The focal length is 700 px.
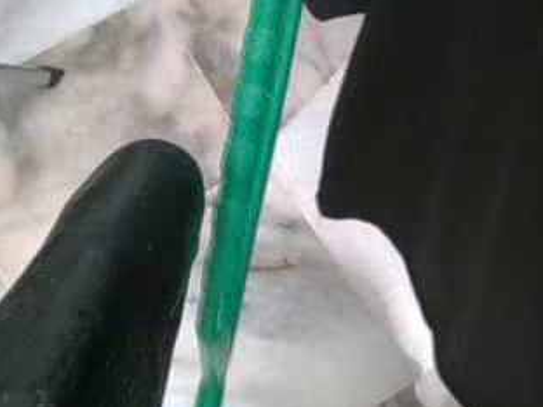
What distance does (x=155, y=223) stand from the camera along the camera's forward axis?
0.084 meters

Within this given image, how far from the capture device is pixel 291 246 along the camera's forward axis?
86.3cm

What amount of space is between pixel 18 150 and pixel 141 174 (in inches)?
34.01

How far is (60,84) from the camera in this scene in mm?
943

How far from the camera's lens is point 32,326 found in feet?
0.213

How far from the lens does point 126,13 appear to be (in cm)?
99.9

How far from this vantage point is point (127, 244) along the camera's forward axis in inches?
3.04

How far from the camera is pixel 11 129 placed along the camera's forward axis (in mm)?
912

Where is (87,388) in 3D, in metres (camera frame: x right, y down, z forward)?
(-0.016, 0.016, 0.063)

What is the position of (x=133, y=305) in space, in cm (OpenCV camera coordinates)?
(-1.4, 1.0, 7.3)

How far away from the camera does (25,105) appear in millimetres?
928

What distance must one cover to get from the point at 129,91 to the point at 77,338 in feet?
2.988

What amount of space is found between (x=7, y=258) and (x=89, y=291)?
0.820m

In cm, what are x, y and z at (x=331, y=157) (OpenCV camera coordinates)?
(4.3, -3.3, 50.0)

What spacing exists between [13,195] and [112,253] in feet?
2.789

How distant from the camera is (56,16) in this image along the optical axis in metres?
0.987
